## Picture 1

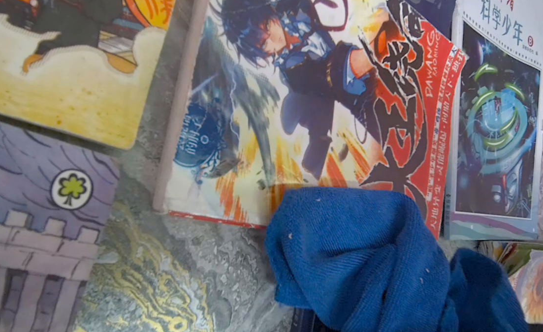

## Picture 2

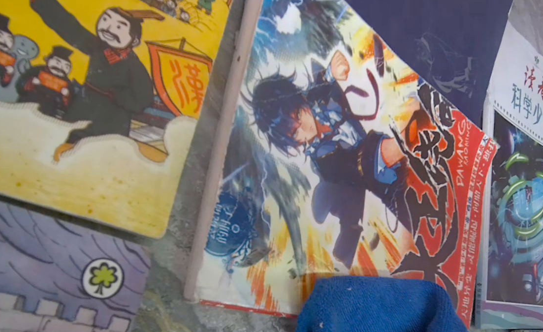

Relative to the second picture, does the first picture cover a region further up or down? Down.
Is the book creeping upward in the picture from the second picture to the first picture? Yes.
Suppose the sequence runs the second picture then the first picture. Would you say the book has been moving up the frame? Yes.
